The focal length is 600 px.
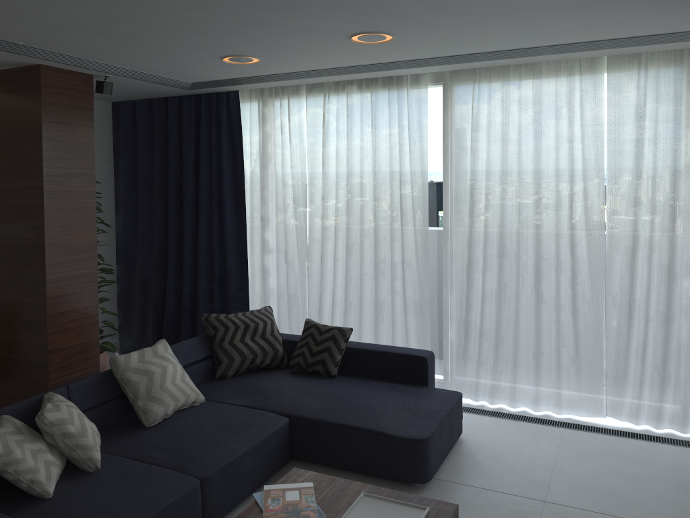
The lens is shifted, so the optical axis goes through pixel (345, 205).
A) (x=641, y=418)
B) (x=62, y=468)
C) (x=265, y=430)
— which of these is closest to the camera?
(x=62, y=468)

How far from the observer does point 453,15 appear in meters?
3.05

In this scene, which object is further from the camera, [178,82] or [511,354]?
[178,82]

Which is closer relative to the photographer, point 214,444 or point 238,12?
point 238,12

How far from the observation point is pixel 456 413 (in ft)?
12.5

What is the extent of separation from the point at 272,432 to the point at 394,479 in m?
0.75

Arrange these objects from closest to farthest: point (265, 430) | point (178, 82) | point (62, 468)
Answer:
point (62, 468), point (265, 430), point (178, 82)

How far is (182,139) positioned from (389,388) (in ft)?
10.4

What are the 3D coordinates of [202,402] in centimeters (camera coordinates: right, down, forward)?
(-90, 125, 378)

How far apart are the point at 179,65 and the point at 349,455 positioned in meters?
2.84

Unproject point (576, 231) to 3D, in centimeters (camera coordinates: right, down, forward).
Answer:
(164, 18, 422)

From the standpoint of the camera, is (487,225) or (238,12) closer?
(238,12)

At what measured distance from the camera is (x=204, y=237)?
18.4ft

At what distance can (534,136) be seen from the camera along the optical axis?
14.1 feet

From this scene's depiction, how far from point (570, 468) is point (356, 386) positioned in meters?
1.40

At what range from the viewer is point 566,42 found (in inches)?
144

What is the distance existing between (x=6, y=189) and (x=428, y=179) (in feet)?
10.5

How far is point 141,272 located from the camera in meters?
5.94

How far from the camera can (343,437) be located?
3464 mm

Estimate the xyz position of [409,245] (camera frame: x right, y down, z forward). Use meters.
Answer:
(0.52, 0.33, 4.84)

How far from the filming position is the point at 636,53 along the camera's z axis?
404cm

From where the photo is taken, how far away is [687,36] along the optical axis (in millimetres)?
3521

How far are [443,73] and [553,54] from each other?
3.13 feet
